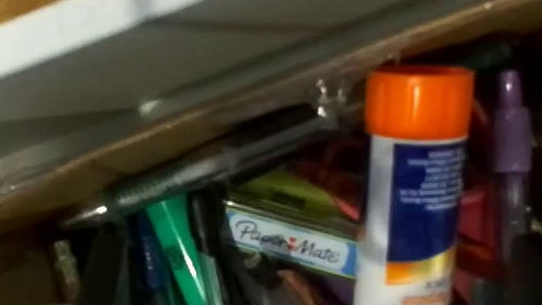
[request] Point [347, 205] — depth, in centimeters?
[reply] 20.7 centimeters.
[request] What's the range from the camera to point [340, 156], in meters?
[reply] 0.212 meters.
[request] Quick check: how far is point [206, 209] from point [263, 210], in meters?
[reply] 0.018 meters.
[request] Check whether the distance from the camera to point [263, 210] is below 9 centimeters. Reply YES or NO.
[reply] NO.
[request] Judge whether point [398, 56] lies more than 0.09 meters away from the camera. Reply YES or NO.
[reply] YES.
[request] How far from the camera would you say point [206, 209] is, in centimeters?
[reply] 21.3 centimeters.
